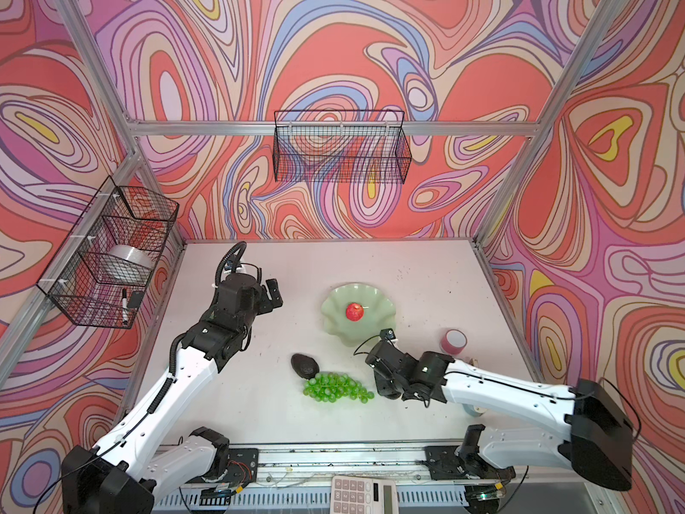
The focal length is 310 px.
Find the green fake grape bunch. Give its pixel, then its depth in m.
(326, 387), 0.837 m
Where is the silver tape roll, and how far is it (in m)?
(139, 260), 0.748 m
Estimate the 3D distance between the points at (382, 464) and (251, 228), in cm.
89.1
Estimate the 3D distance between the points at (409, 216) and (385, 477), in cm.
86.3
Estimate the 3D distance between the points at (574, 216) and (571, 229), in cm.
3.6
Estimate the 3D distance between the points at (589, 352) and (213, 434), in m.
0.913
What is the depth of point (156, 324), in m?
1.051
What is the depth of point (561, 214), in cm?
85.5
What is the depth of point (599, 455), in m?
0.403
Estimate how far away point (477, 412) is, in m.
0.803
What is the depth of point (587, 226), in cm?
78.0
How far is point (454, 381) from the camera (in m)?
0.538
